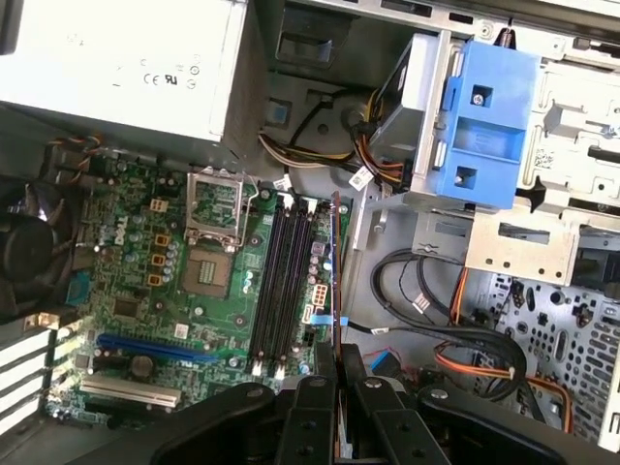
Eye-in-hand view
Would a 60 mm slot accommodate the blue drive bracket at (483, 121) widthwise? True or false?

true

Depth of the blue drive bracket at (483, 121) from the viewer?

It's about 19.8 cm away.

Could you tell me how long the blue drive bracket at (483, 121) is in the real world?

Best guess, 8.1 cm.

